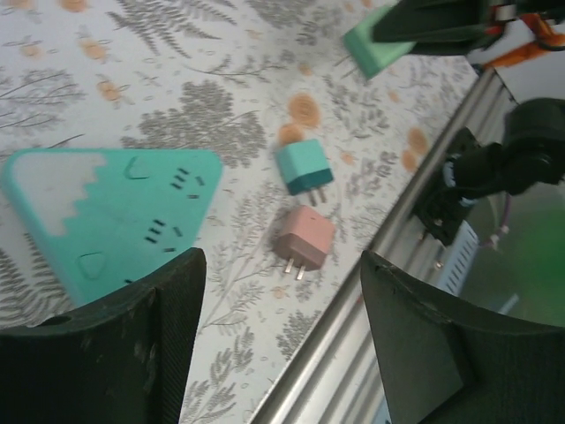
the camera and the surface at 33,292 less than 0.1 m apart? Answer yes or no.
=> No
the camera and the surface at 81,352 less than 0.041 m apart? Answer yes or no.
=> No
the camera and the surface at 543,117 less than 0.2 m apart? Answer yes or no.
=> No
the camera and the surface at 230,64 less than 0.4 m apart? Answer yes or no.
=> Yes
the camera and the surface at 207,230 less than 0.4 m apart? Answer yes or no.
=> Yes
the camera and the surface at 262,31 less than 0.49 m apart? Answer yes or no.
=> Yes
